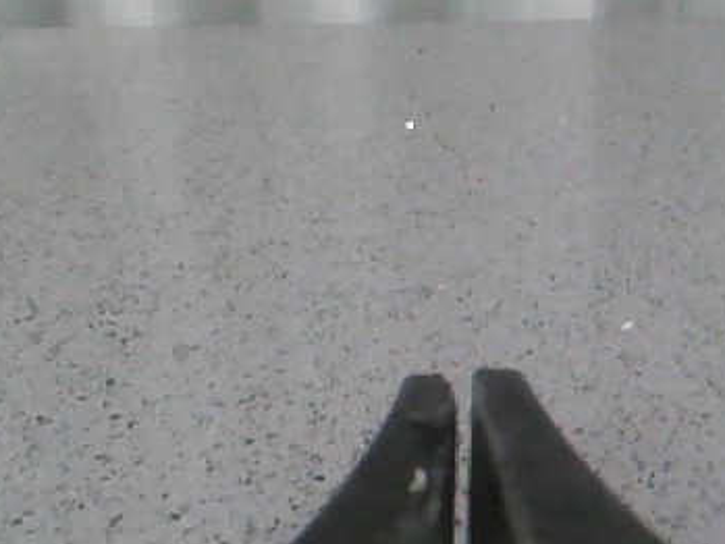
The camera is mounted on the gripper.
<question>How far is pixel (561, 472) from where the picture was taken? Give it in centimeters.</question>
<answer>The distance from the camera to pixel (561, 472) is 8.8 cm.</answer>
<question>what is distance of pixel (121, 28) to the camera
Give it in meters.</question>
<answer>The camera is separated from pixel (121, 28) by 0.691 m.</answer>
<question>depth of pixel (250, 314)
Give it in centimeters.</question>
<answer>The distance from the camera to pixel (250, 314) is 33.2 cm.</answer>
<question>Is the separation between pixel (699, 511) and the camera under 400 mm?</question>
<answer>yes</answer>
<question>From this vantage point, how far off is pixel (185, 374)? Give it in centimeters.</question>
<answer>Pixel (185, 374) appears at a camera distance of 30.4 cm.</answer>
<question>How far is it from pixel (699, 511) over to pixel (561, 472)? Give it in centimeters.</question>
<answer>The Euclidean distance from pixel (699, 511) to pixel (561, 472) measures 16.6 cm.</answer>
